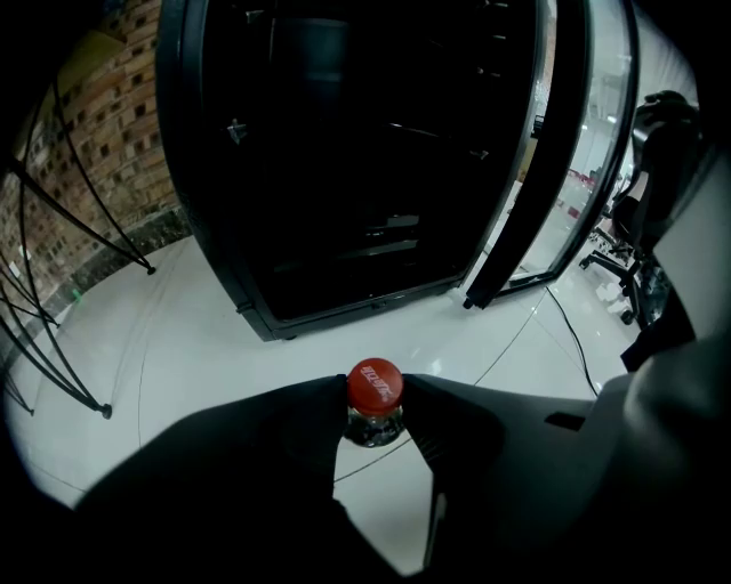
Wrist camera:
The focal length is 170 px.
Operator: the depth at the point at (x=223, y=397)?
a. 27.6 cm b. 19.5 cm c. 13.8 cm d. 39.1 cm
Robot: b
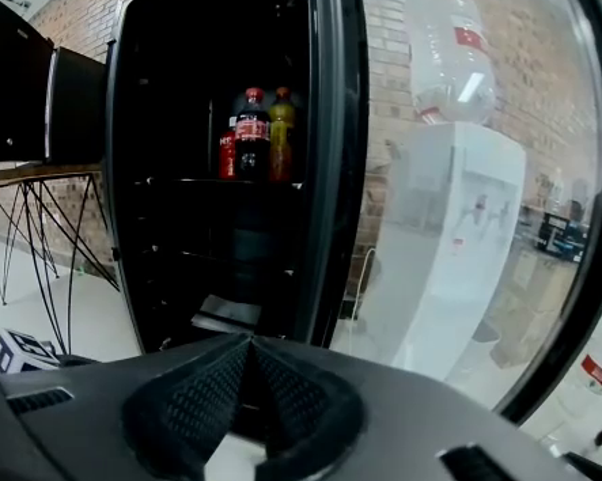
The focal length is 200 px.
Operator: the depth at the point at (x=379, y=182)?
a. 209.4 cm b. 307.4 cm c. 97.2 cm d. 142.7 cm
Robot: c
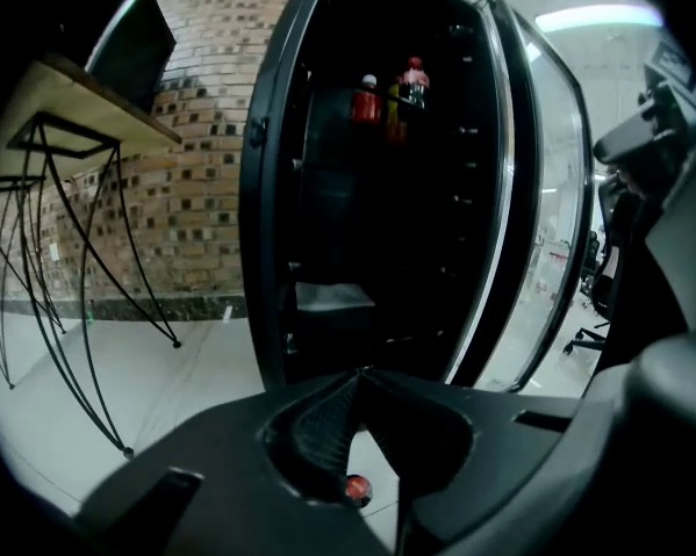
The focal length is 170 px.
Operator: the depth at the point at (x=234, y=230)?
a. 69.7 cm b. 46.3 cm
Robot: a
